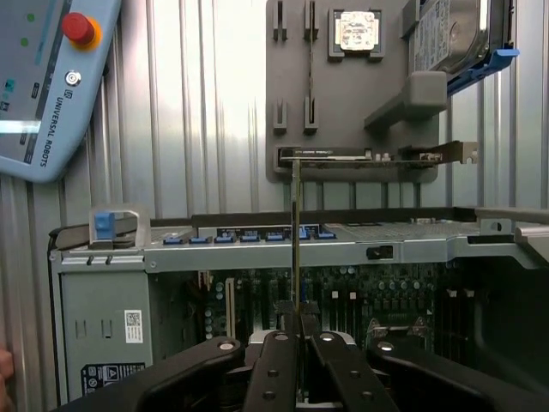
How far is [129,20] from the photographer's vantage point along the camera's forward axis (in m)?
0.404

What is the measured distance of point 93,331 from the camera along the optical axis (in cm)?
25.5

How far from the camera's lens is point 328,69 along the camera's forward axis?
0.398 m

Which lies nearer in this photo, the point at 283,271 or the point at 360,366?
the point at 360,366

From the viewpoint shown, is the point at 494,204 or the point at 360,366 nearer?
the point at 360,366

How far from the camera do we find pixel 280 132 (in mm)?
401

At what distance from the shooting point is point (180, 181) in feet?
1.349

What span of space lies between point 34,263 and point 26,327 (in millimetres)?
81

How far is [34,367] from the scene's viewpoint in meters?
0.421

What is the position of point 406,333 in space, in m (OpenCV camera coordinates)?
(0.158, 0.146, 0.399)

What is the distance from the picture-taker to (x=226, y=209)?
1.353ft

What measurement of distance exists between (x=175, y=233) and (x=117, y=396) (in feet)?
0.944

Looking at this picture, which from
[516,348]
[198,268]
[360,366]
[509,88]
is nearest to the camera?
[360,366]

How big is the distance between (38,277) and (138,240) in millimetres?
243

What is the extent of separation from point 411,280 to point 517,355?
121 mm

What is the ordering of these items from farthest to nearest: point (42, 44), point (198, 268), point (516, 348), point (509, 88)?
point (509, 88)
point (42, 44)
point (516, 348)
point (198, 268)

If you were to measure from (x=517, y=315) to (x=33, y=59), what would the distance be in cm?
58.2

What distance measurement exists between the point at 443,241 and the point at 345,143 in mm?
190

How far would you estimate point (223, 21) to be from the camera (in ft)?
1.325

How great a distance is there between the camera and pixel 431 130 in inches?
15.91

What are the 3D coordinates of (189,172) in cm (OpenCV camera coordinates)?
(-10.3, -4.5, 41.1)

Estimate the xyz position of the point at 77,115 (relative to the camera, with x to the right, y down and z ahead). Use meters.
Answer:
(-0.217, -0.105, 0.371)

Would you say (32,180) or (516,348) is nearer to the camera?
(516,348)
